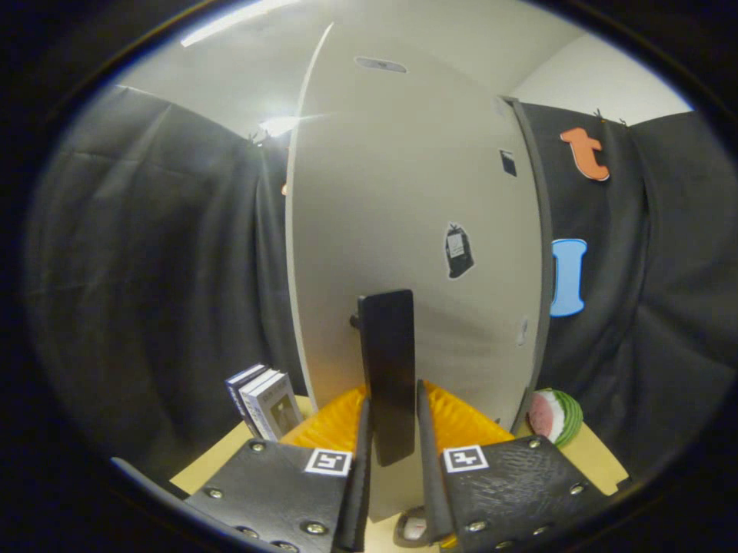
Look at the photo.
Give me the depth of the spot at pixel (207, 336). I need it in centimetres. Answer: It's roughly 72.9 cm from the lens.
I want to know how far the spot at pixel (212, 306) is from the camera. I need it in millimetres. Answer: It's 774 mm away.
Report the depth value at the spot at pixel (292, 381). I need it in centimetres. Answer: Roughly 92.5 cm from the viewpoint.
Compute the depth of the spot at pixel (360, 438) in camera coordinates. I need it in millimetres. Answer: That's 83 mm.
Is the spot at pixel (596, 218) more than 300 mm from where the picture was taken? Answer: Yep
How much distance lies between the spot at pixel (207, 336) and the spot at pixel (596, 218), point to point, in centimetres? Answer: Roughly 140.4 cm.
